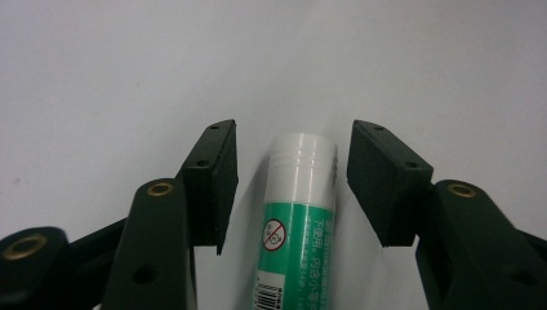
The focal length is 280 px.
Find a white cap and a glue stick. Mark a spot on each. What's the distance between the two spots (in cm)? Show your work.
White cap: pixel (302, 153), depth ≈ 9.9 cm
Glue stick: pixel (293, 266), depth ≈ 8.6 cm
Difference in the image plane ≈ 3.5 cm
Depth difference = 9.9 - 8.6 = 1.3 cm
Straight-line distance = √(difference in the image plane² + depth difference²) = √(3.5² + 1.3²) = 3.7 cm
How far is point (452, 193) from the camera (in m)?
0.069
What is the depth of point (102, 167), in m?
0.126
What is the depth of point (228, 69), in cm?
14.1
